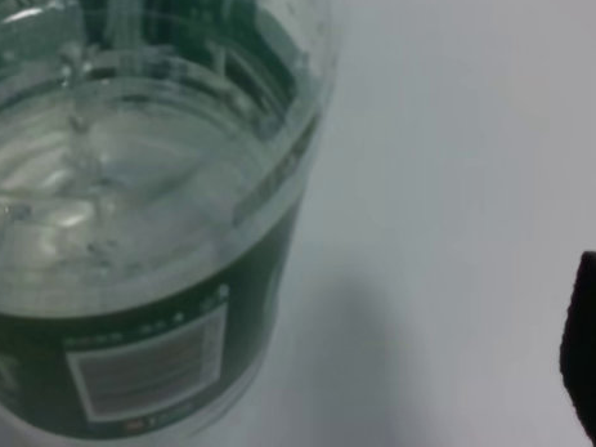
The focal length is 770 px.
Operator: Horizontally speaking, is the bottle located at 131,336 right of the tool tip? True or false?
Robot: False.
